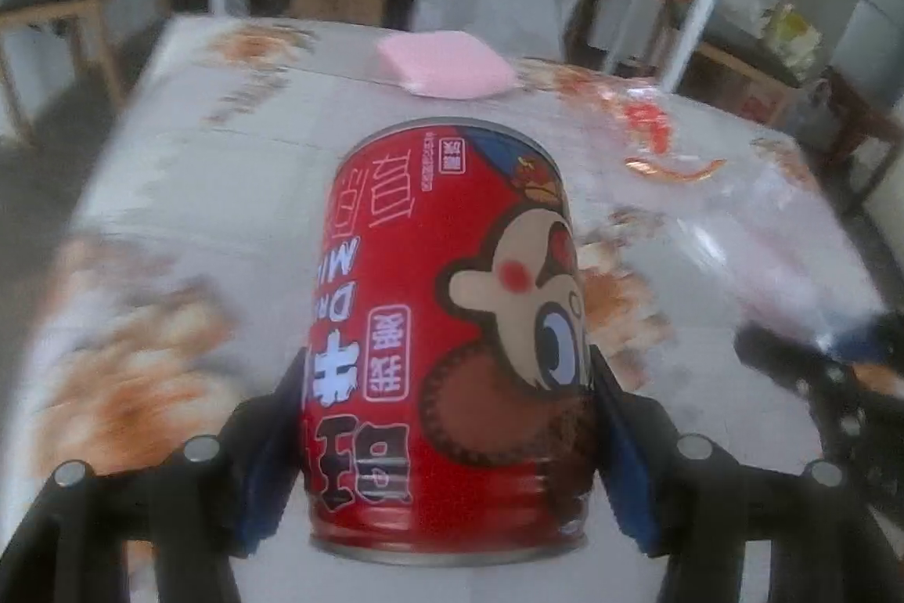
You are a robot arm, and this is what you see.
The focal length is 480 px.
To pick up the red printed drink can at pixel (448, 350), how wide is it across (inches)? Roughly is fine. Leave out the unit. 2
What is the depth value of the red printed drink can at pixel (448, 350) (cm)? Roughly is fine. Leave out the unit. 8
